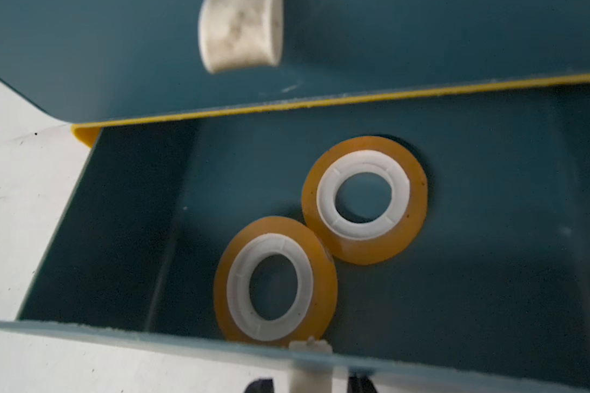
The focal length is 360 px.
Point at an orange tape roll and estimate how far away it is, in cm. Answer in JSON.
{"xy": [364, 244], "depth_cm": 15.2}
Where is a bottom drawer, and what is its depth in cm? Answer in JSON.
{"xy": [562, 291], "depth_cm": 13.1}
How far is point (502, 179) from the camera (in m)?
0.152
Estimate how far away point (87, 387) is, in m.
0.170
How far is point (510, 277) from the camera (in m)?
0.138
